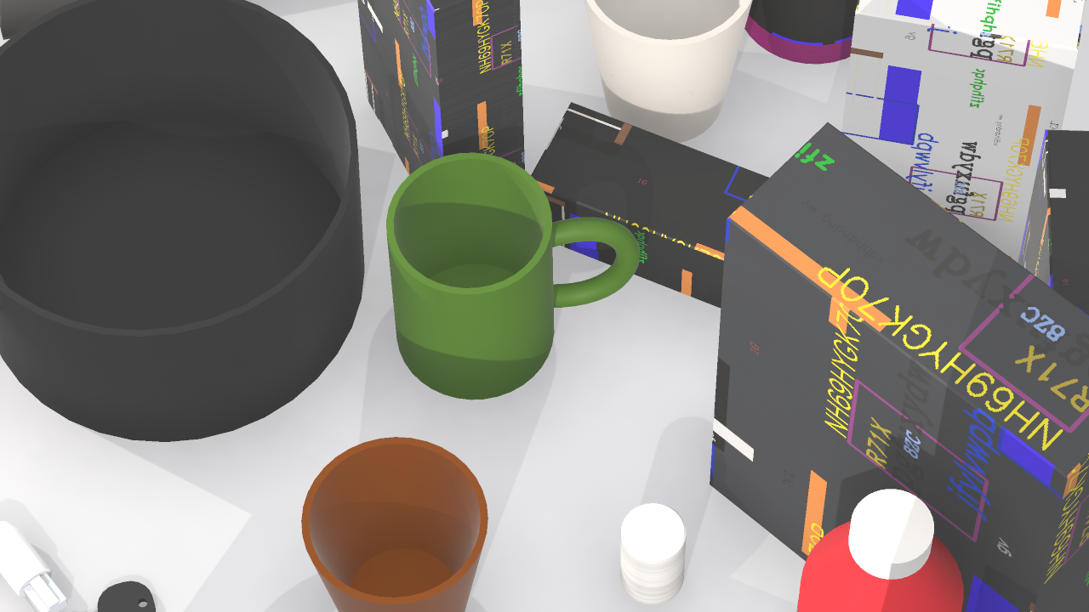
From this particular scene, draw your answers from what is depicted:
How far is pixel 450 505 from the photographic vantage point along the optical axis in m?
1.429

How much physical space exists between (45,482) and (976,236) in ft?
1.397

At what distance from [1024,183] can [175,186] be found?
368mm

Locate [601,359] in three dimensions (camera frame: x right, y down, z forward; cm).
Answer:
(2.4, 2.3, 151.5)

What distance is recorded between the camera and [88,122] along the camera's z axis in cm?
156.2

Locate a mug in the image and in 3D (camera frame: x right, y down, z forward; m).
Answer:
(481, 246), at (-0.027, -0.026, 1.521)

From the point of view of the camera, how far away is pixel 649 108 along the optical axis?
5.047ft

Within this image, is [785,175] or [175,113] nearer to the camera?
[785,175]

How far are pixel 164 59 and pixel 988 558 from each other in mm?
437

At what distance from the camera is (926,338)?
4.175ft

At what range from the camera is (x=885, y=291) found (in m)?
1.282

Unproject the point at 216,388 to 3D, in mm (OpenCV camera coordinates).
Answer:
(-135, 34, 1463)

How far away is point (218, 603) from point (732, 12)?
33.8 cm

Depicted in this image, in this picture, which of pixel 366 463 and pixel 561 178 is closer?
pixel 366 463

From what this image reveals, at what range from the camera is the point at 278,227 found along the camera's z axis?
154.5 cm

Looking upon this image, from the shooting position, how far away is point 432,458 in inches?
55.63

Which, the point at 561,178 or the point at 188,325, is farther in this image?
the point at 561,178

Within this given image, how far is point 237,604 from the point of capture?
1.460m

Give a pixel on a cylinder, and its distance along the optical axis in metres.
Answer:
(652, 553), 1.422 metres
